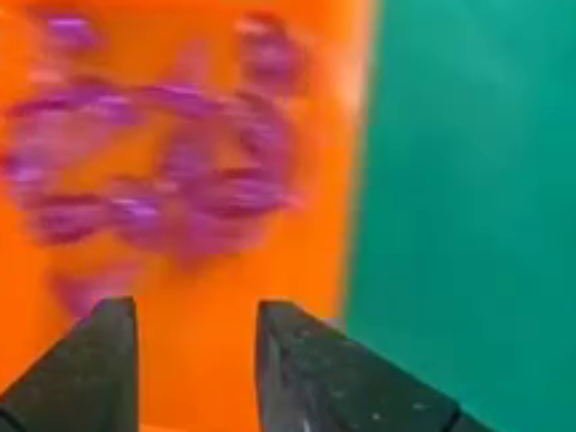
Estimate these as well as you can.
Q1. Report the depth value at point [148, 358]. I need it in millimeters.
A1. 249 millimeters

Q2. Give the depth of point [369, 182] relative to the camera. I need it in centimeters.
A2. 24.8 centimeters

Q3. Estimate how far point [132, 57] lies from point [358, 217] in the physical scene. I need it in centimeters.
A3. 7.8 centimeters

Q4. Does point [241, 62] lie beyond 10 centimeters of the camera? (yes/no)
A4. yes

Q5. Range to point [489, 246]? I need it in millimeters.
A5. 248 millimeters

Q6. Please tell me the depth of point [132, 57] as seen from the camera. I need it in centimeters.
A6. 24.2 centimeters

